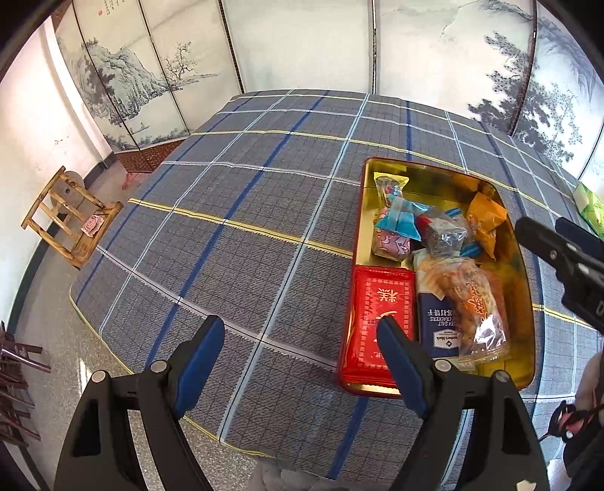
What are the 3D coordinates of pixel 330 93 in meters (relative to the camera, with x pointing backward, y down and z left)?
(-0.490, -0.422, -0.078)

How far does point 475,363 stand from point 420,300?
0.254 feet

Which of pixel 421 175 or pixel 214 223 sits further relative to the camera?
pixel 214 223

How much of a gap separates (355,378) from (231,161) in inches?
13.92

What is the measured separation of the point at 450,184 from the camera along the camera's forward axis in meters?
0.234

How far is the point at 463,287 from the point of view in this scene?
0.514 ft

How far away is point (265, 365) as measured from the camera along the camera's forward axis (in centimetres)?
18.3

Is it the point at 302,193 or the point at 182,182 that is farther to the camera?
the point at 182,182

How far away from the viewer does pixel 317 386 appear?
169 millimetres

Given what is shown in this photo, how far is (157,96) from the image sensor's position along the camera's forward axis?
33.51 inches

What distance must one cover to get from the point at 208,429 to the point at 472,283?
0.868 ft

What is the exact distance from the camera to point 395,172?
244 mm

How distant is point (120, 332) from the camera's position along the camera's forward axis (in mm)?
208

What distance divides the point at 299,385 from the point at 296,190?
224mm

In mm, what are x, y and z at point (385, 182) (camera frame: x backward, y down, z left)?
(-240, -83, -95)

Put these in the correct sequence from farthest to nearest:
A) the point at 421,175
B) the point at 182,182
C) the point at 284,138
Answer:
the point at 284,138, the point at 182,182, the point at 421,175

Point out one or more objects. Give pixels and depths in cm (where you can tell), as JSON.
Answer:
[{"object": "painted folding screen", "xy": [302, 45]}, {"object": "navy cracker pack", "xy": [438, 325], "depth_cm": 16.6}, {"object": "red packet", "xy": [381, 314]}, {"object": "wooden stool", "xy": [72, 219]}, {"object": "red tin", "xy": [415, 163], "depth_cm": 22.9}]

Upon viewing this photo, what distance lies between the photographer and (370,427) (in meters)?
0.146
